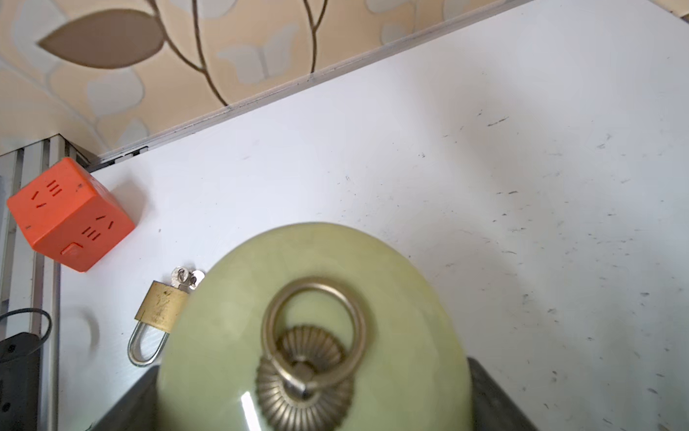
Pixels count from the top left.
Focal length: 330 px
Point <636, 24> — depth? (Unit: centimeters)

40.4

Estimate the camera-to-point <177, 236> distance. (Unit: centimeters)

28.7

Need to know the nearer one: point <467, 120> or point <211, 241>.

point <211, 241>

